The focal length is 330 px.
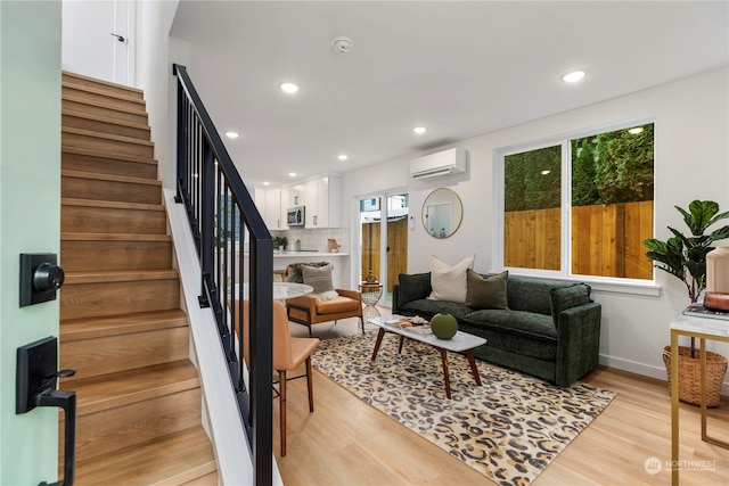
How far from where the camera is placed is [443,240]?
15.3 ft

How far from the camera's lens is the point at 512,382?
2754 mm

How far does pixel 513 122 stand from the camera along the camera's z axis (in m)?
3.75

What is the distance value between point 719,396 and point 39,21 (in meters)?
3.99

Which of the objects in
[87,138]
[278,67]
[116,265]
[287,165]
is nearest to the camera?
[116,265]

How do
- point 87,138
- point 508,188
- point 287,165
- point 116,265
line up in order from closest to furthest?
1. point 116,265
2. point 87,138
3. point 508,188
4. point 287,165

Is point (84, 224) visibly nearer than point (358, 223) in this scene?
Yes

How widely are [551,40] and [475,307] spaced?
8.06 ft

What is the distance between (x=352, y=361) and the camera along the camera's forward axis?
10.6 ft

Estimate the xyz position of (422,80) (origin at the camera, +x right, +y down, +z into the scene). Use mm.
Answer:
(486, -1376, 2785)

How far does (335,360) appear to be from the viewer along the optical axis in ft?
10.7

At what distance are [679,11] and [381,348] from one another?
3.45 metres

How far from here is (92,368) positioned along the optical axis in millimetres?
1333

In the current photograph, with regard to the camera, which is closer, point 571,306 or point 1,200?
point 1,200

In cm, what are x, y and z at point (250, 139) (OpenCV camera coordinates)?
(-154, -139, 443)

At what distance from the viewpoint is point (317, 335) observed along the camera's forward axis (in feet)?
13.7

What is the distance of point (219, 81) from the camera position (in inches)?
112

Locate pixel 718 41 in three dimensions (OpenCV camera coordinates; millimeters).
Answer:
(2387, -1361, 2225)

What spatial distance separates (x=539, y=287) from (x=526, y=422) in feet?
5.13

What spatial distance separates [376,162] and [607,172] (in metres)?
3.32

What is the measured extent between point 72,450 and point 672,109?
4103mm

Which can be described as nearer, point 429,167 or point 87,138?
point 87,138

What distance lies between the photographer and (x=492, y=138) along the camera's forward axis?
4.07 meters
